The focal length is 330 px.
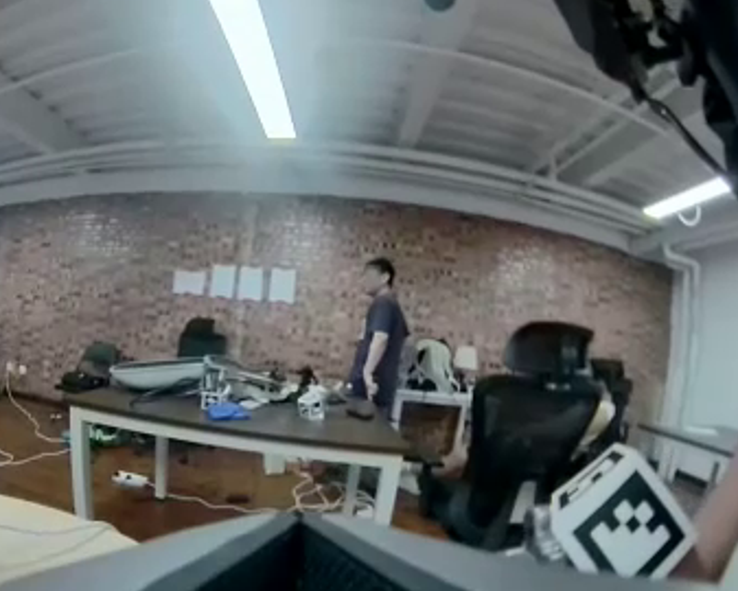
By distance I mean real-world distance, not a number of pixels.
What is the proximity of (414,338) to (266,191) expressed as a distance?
1890 millimetres

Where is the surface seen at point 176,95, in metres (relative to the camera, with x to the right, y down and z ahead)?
(-1.460, -1.716, 2.273)

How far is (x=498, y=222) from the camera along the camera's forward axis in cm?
328.4

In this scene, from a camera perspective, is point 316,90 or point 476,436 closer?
point 476,436

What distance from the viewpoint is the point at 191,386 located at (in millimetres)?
1151

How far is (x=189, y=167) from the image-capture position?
2.83 m

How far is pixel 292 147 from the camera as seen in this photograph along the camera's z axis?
255.9 centimetres

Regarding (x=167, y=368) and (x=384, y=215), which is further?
(x=384, y=215)

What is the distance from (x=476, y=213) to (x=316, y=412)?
2.71 metres

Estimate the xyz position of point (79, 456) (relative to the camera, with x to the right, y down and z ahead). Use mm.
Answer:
(-976, 532, 769)

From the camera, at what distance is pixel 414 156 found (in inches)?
103.66

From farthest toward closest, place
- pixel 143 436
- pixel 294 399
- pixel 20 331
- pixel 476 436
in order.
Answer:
pixel 20 331
pixel 143 436
pixel 294 399
pixel 476 436

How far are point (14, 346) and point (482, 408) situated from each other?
430.0 centimetres

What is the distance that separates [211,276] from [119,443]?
1.63 metres

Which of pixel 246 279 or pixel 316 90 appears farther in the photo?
pixel 246 279

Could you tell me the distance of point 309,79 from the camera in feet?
7.53

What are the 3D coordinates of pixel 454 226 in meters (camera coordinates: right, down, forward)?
(0.804, -0.650, 3.198)

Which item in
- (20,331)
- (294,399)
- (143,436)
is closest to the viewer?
(294,399)

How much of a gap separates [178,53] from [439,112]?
2.01 m

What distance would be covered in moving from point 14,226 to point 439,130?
4.57m

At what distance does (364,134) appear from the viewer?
3.02 m

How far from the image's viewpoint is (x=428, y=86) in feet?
6.65

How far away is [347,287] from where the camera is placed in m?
2.95
